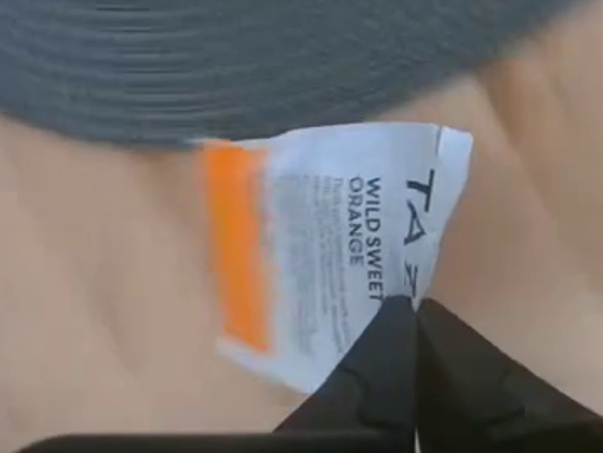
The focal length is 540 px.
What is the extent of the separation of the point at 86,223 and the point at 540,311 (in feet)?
0.45

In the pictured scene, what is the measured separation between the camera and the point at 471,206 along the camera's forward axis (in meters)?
0.13

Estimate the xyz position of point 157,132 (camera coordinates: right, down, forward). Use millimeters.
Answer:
(-39, -26, 153)

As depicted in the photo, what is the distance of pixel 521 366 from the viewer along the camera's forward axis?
7.2 centimetres

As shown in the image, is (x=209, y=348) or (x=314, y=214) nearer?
(x=314, y=214)

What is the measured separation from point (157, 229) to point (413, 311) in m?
0.10

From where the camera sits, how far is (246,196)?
0.455 feet

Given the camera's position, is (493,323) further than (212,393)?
No

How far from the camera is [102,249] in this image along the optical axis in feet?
0.58

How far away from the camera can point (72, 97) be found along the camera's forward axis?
6.43 inches

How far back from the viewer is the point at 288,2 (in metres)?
0.13

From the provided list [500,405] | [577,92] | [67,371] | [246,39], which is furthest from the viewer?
[67,371]

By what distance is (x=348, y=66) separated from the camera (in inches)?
4.97

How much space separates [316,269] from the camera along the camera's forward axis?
0.13m

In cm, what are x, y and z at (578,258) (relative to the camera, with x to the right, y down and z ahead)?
(6.4, 0.7, 11.9)

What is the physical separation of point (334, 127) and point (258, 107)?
0.03 meters

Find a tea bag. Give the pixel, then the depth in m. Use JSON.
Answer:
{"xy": [329, 251], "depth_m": 0.124}

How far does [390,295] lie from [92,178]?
0.10 m
